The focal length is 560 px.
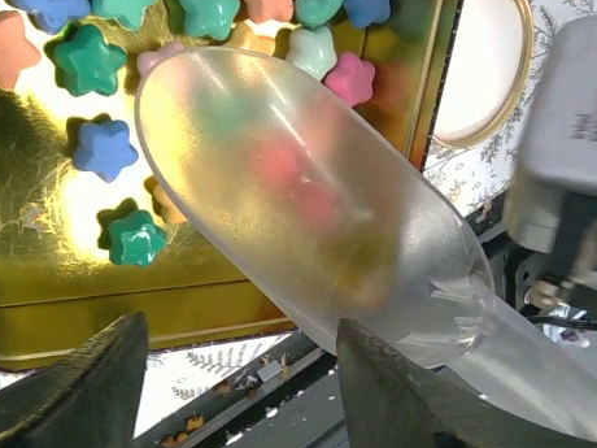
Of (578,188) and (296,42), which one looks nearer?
(578,188)

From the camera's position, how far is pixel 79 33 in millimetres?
183

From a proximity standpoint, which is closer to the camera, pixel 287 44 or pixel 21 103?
pixel 21 103

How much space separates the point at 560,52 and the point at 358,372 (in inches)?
2.83

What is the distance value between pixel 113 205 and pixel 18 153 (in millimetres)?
41

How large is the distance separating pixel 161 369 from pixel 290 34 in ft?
0.53

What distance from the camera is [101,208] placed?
0.22 meters

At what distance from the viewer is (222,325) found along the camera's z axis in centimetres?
25.7

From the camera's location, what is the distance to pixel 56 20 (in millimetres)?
175

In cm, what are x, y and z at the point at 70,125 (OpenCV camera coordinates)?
(-8.4, -3.6, 20.0)

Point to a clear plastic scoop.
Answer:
[304, 203]

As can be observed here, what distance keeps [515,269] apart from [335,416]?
16.1 centimetres

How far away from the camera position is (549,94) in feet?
0.33

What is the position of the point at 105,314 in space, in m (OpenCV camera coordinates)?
(-0.083, 0.039, 0.230)

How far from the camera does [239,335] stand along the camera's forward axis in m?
0.26

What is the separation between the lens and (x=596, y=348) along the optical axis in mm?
509

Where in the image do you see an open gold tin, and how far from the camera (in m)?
(85, 314), 0.224 m

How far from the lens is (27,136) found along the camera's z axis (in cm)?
19.2

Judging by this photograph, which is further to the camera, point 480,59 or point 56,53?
point 480,59
